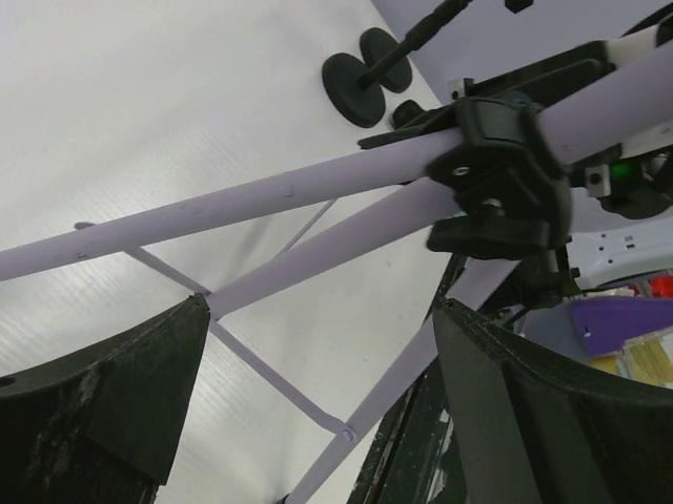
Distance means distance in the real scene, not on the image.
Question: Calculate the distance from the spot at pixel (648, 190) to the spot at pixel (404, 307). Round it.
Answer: 0.28m

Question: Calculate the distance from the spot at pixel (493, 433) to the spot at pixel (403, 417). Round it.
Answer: 0.40m

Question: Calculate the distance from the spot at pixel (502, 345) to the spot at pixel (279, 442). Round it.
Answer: 0.30m

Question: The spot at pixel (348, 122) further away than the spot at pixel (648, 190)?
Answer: yep

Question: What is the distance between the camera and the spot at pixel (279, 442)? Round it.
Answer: 0.35m

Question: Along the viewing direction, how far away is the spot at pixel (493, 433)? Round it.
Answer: 0.09m

